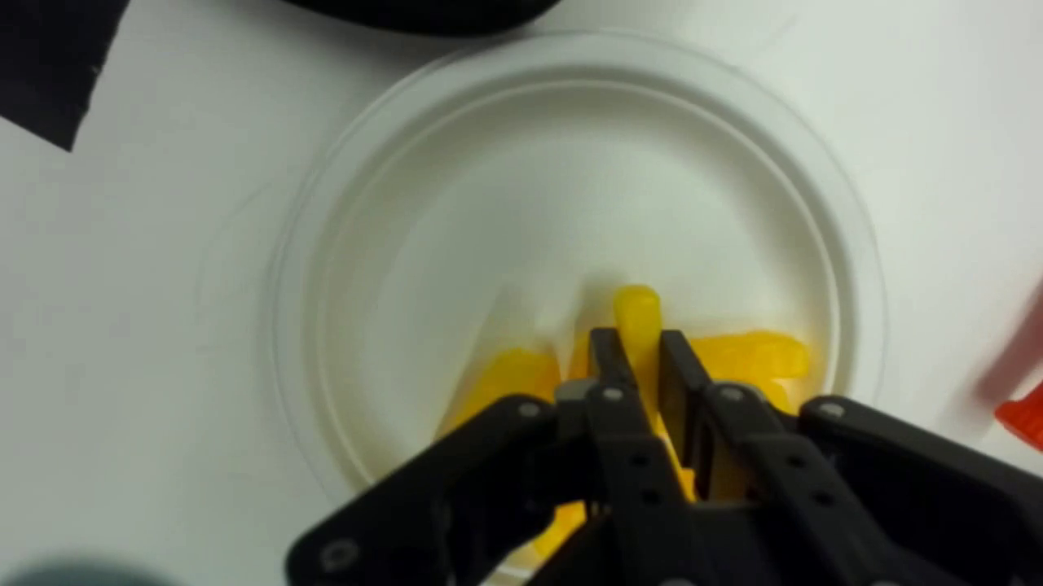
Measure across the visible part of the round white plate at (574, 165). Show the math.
True span ≈ 17.7 cm
Opposite edges: (274, 301), (852, 191)
Span in pixels = √((852 − 274)² + (301 − 191)²) = 588 px
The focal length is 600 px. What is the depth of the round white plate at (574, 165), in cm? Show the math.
Distance from the camera = focal length × true span / span in pixels = 600 × 17.7 / 588 = 18.1 cm
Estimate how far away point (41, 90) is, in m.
0.174
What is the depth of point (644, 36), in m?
0.165
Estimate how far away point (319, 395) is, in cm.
19.3
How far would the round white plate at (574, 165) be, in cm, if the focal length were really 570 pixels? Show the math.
Distance from the camera = focal length × true span / span in pixels = 570 × 17.7 / 588 = 17.2 cm
